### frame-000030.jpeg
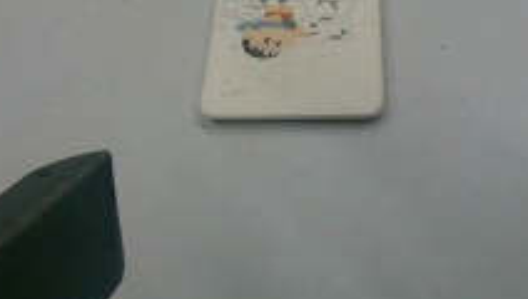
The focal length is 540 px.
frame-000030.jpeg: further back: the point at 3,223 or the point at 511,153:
The point at 511,153.
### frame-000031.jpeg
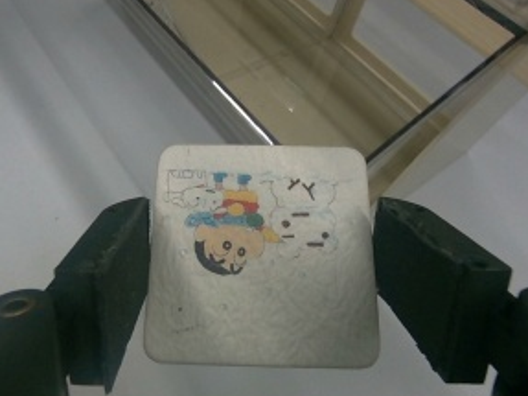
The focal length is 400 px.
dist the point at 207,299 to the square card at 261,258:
1.5 cm.
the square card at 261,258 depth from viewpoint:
8.7 cm.
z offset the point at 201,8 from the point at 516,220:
5.1 cm.
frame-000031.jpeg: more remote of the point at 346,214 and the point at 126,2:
The point at 126,2.
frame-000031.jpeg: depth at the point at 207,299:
8.4 cm.
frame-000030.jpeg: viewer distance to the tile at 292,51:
17.9 cm.
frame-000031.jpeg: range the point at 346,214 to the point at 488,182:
21.8 cm.
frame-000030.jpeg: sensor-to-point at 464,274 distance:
14.1 cm.
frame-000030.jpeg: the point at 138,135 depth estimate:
17.8 cm.
